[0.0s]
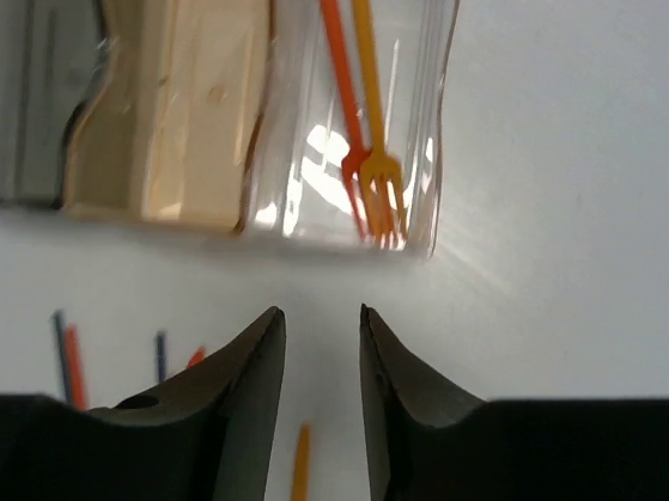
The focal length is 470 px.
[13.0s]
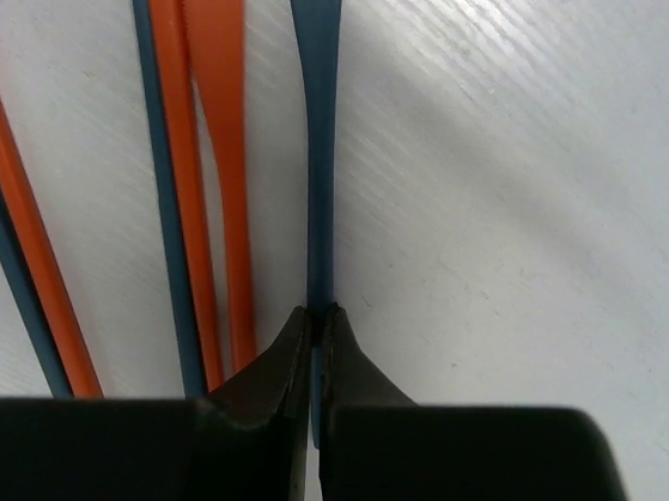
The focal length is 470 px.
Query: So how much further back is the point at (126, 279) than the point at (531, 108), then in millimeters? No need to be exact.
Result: 23
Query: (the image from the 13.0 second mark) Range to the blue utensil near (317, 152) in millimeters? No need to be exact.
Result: 127
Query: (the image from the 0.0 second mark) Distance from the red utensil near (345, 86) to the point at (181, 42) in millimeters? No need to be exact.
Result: 107
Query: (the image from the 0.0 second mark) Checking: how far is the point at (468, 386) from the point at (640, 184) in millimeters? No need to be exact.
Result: 149
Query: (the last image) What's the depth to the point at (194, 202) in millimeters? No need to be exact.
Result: 132
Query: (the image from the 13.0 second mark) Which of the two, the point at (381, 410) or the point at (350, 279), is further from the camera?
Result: point at (350, 279)
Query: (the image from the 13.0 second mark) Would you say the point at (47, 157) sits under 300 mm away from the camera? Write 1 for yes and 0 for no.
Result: 1
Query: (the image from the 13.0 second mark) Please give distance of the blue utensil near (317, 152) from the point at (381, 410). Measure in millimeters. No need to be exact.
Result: 101
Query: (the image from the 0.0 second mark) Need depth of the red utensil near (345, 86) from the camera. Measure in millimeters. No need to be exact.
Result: 233
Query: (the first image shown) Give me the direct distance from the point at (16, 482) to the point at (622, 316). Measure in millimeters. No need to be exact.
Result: 290
